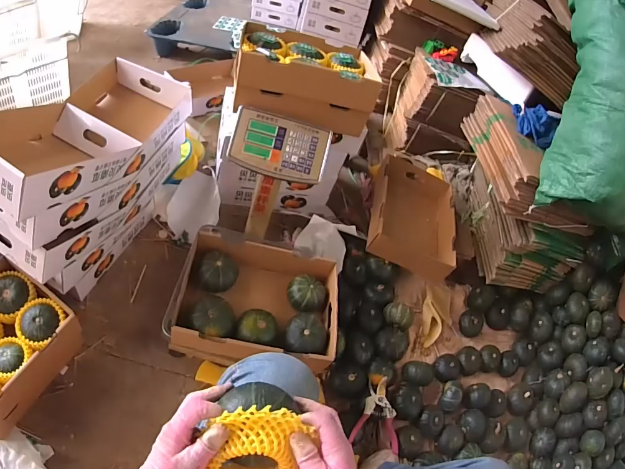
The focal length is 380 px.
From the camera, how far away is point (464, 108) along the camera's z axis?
1.18m

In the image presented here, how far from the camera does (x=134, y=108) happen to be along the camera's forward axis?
0.84 m

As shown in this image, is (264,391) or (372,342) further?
(372,342)

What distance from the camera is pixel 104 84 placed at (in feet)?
2.86

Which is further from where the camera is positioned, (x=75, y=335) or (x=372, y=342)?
(x=372, y=342)

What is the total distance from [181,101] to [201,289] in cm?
45.0

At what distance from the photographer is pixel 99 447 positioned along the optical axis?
2.020ft

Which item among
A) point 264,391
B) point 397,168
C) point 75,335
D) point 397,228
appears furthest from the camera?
point 397,168

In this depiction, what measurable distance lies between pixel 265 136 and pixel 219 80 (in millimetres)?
827

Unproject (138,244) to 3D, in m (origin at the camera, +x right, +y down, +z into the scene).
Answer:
(-0.476, 0.030, 0.971)

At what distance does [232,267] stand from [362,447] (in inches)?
21.11

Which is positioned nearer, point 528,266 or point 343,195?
point 528,266

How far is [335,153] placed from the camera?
3.486 ft

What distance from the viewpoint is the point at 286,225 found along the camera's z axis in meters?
1.14

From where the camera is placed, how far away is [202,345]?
0.71m

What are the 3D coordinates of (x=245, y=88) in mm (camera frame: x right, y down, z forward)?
(-141, -336, 823)

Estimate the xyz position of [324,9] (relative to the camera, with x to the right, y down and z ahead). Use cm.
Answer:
(10.0, -87.7, 133.5)

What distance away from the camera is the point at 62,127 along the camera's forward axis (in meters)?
0.75

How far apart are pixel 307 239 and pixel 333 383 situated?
1.247 feet

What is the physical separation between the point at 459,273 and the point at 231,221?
0.78 meters

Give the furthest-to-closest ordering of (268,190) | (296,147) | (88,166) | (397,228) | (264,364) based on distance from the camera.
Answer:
(397,228), (268,190), (296,147), (88,166), (264,364)

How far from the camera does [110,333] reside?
0.79m

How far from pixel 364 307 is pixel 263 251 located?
324mm
